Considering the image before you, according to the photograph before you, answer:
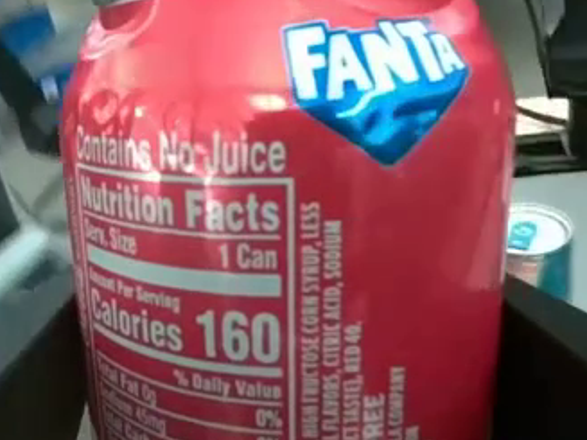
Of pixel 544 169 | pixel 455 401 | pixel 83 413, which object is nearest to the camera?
pixel 83 413

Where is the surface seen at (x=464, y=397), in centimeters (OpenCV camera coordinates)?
(2.0, 2.2, 7.7)

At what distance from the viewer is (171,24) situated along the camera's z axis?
0.061 metres

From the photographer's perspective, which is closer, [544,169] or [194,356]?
[194,356]

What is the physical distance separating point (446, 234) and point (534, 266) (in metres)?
0.342

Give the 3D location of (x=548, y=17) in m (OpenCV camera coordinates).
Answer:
(0.222, -0.180, 0.546)

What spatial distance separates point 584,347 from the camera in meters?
0.072

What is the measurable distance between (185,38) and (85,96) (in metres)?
0.016

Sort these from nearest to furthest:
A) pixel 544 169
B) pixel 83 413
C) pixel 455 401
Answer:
pixel 83 413 → pixel 455 401 → pixel 544 169

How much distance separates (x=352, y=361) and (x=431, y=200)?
0.063ft

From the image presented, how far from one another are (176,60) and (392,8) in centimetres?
2.4

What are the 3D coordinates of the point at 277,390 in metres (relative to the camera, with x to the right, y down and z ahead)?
(-0.002, 0.018, 0.064)

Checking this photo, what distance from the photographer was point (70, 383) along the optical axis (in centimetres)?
5.9

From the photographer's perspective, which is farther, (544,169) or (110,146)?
(544,169)

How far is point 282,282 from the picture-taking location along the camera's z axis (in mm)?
61

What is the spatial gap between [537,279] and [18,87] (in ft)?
1.960

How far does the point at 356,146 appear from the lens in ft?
0.191

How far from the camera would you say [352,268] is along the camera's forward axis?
2.45 inches

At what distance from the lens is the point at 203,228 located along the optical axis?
60 mm

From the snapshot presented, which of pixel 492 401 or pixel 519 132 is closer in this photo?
pixel 492 401

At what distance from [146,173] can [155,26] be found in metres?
0.017

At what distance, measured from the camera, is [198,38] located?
60 mm

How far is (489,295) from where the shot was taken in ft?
0.249
